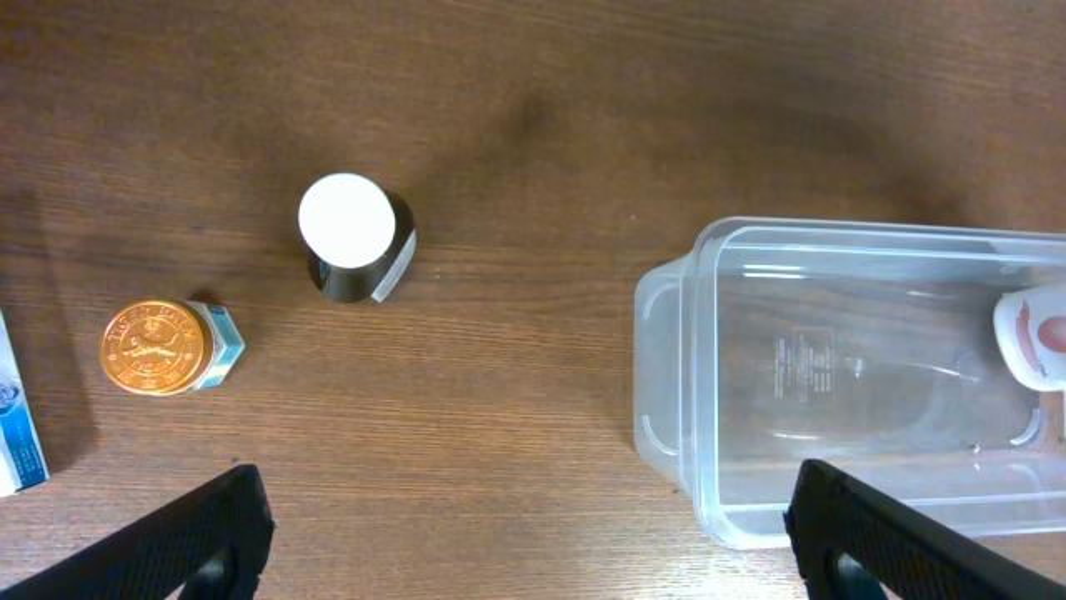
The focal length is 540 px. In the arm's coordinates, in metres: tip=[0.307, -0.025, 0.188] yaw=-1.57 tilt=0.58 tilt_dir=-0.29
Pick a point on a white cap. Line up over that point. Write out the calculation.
White cap: at (345, 209)
Where the gripper would land: (463, 398)
Error right in the picture: about -0.047 m
Error up in the picture: about 0.071 m
Picture right, in the arm's axes = (cos(yaw), sin(yaw)) = (cos(-1.57), sin(-1.57)) = (0.001, -1.000)
Picture up, in the arm's axes = (-sin(yaw), cos(yaw)) = (1.000, 0.001)
Move = error right * picture right + error up * picture up = -0.047 * (0.001, -1.000) + 0.071 * (1.000, 0.001) = (0.071, 0.047) m
New position = tip + move = (0.307, -0.025) + (0.071, 0.047) = (0.378, 0.022) m
Length of the move = sqrt(0.071^2 + 0.047^2) = 0.085 m
Lined up to begin with (within 0.02 m)? 0.085 >= 0.02, so no
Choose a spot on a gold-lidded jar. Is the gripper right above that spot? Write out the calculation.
Gold-lidded jar: at (157, 347)
Where the gripper would land: (463, 398)
Error right in the picture: about -0.126 m
Error up in the picture: about 0.025 m
Picture right, in the arm's axes = (cos(yaw), sin(yaw)) = (cos(-1.57), sin(-1.57)) = (0.001, -1.000)
Picture up, in the arm's axes = (-sin(yaw), cos(yaw)) = (1.000, 0.001)
Move = error right * picture right + error up * picture up = -0.126 * (0.001, -1.000) + 0.025 * (1.000, 0.001) = (0.025, 0.126) m
New position = tip + move = (0.307, -0.025) + (0.025, 0.126) = (0.332, 0.101) m
Length of the move = sqrt(0.025^2 + 0.126^2) = 0.128 m
Lined up (within 0.02 m)? 0.128 >= 0.02, so no
